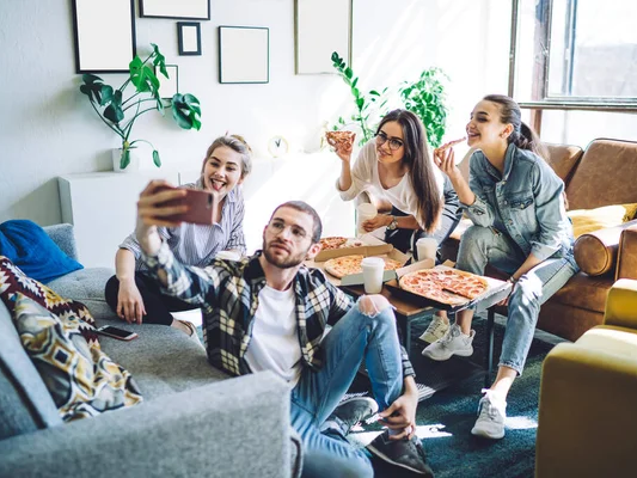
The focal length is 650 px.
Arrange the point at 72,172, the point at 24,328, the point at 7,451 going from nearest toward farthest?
1. the point at 7,451
2. the point at 24,328
3. the point at 72,172

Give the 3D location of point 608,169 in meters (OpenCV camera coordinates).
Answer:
(1.48, -0.36, 3.31)

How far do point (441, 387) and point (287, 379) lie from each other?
92cm

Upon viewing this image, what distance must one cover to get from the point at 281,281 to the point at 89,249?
6.66 feet

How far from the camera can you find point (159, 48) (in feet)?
12.4

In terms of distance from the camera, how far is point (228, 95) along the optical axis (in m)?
4.12

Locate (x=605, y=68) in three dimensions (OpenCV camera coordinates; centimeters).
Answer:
(189, -112, 429)

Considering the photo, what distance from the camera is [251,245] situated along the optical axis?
425cm

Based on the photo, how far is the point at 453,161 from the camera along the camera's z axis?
8.63 ft

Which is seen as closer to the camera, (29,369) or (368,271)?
(29,369)

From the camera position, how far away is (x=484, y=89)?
5057 millimetres

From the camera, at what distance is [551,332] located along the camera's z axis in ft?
9.45

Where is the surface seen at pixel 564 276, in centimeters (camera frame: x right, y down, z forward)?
(103, 16, 271)

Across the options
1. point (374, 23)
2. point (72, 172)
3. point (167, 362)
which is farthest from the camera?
point (374, 23)

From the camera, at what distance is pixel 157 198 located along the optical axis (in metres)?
1.34

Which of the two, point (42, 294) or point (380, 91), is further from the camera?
point (380, 91)

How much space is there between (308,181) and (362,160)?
1.22 m

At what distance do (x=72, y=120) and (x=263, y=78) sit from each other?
1.24 meters

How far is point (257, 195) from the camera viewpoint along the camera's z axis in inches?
164

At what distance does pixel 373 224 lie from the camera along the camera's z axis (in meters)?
3.03

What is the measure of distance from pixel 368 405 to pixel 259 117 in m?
2.55

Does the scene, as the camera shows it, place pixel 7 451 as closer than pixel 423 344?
Yes

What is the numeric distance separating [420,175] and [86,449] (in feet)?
6.72
